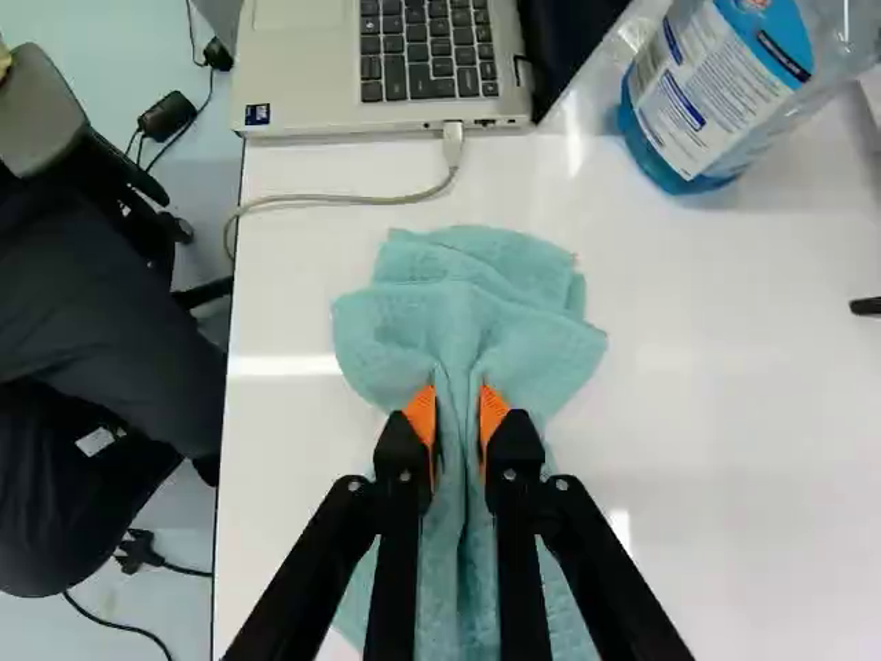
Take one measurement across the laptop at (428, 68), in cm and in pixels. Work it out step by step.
Physical size ≈ 25.1 cm
Edges: (234, 68), (578, 68)
Size in the image = 578 − 234 = 344 px
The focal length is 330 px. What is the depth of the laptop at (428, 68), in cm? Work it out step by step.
Depth = focal length × physical size ÷ size in the image = 330 × 25.1 ÷ 344 = 24.1 cm
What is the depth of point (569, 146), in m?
0.253
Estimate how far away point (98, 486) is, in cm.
48.5
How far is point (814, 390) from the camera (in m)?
0.222
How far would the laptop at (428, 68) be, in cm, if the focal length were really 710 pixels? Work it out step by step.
Depth = focal length × physical size ÷ size in the image = 710 × 25.1 ÷ 344 = 51.8 cm
